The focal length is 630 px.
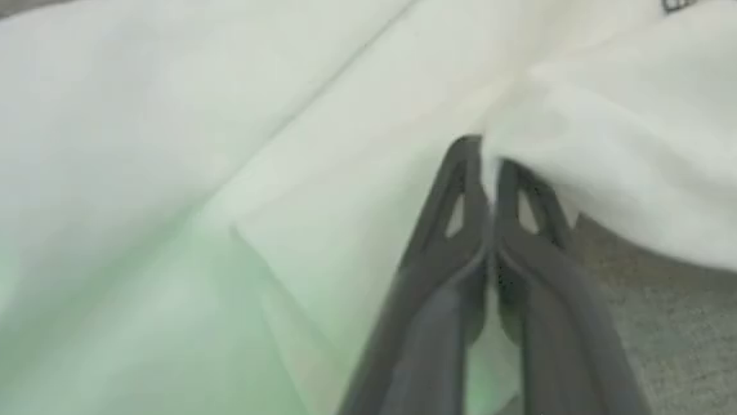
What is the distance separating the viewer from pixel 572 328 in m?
0.07

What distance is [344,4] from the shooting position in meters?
0.12

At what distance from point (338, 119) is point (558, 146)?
4.7 cm

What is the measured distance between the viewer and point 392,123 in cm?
12.1

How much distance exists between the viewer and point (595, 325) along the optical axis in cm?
7.0

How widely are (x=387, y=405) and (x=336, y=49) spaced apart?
0.08 meters

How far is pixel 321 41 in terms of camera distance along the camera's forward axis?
4.83 inches

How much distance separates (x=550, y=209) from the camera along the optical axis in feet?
0.29

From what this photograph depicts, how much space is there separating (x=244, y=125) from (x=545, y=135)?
2.24 inches

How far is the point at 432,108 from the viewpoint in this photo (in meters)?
0.12

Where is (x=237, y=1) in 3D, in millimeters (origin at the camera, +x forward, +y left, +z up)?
(123, 26, 40)

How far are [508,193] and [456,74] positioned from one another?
0.137ft

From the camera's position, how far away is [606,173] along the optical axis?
0.305 feet

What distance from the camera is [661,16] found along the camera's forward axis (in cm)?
10.0

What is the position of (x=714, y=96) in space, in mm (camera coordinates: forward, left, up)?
(98, -58, 18)

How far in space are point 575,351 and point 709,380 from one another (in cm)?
5.7

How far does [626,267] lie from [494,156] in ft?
0.13

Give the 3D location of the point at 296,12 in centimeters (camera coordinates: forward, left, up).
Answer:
(12.3, 1.4, 3.9)
